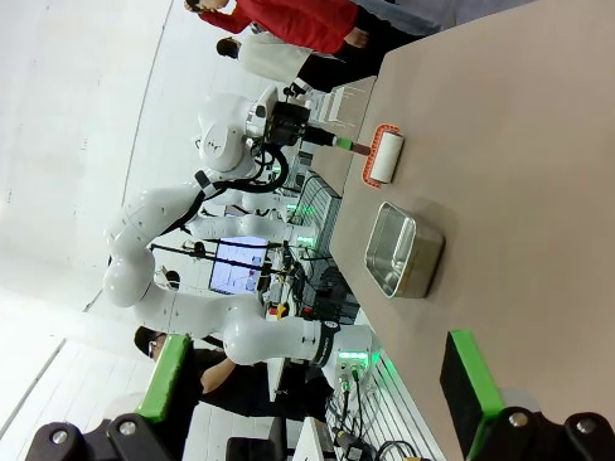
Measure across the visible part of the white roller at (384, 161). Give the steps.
True size ~ 10.2 cm
Opposite edges: (379, 180), (394, 133)
Apparent size = sqrt((394 - 379)**2 + (180 - 133)**2) = 49 px
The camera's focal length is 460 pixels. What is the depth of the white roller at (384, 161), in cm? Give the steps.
Distance from the camera = focal length * true size / apparent size = 460 * 10.2 / 49 = 95.8 cm
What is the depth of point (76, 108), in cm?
395.2
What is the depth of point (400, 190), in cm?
89.4
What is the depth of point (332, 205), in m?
2.124
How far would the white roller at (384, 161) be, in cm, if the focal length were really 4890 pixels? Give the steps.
Distance from the camera = focal length * true size / apparent size = 4890 * 10.2 / 49 = 1017.9 cm
